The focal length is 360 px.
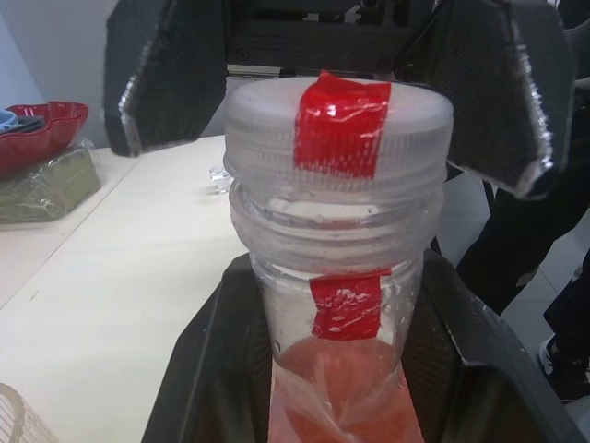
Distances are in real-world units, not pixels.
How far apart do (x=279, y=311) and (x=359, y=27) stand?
0.069 metres

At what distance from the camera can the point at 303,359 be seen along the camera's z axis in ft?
0.227

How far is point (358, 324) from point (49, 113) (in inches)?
25.89

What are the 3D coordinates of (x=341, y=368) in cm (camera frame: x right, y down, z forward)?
(0.9, 2.8, 6.8)

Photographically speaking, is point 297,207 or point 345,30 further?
point 345,30

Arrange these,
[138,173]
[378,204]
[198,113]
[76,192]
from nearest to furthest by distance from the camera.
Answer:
[378,204], [198,113], [76,192], [138,173]

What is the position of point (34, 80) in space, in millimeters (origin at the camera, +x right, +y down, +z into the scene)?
(-566, -305, 779)

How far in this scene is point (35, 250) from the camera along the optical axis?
0.400 m

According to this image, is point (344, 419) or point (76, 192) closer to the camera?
point (344, 419)

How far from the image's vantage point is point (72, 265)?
37.0 cm

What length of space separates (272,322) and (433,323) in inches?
1.11

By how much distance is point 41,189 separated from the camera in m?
0.429

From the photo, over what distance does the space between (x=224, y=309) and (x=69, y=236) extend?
1.429 feet

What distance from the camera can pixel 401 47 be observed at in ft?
0.295

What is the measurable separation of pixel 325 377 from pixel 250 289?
0.082ft

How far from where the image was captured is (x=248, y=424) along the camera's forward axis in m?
0.061

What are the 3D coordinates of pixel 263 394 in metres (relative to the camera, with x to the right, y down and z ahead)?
(-0.006, 0.030, 0.063)

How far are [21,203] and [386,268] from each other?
0.501 meters

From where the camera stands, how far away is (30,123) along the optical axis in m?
0.476

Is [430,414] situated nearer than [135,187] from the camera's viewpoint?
Yes

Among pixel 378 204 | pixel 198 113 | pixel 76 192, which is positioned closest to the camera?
pixel 378 204

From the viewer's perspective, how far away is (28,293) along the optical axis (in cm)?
33.9

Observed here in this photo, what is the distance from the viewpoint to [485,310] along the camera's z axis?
61 mm
